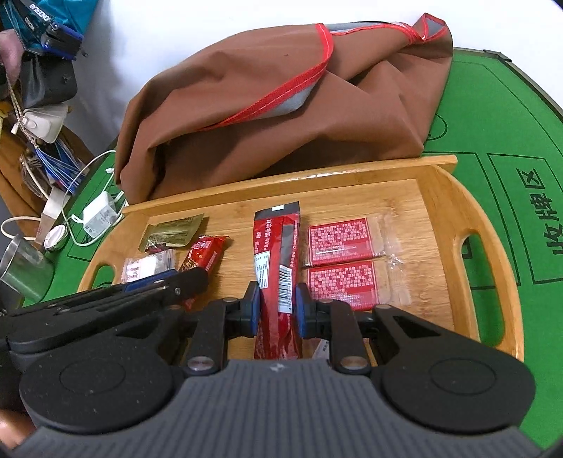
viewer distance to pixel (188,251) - 0.238 metres
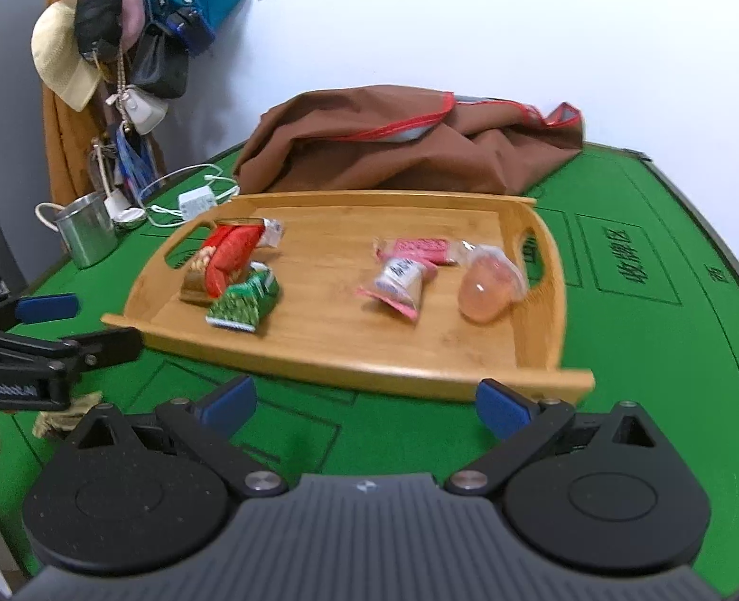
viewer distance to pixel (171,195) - 0.585 metres
